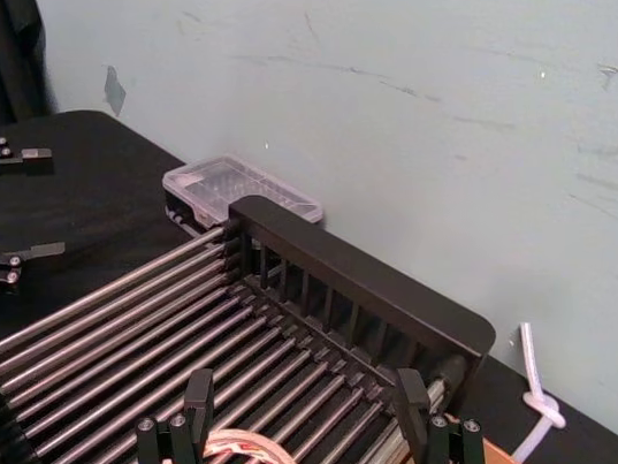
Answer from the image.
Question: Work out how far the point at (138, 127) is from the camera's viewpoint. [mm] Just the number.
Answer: 680

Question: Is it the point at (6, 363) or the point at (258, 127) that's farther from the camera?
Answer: point at (258, 127)

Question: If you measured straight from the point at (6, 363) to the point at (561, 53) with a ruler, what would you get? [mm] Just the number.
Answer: 363

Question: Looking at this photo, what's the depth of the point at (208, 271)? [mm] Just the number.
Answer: 359

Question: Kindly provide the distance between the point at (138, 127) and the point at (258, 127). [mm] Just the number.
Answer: 292

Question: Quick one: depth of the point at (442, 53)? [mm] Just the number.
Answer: 308

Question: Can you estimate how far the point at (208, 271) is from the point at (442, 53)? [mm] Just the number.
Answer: 231

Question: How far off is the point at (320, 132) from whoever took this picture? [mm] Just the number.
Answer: 414

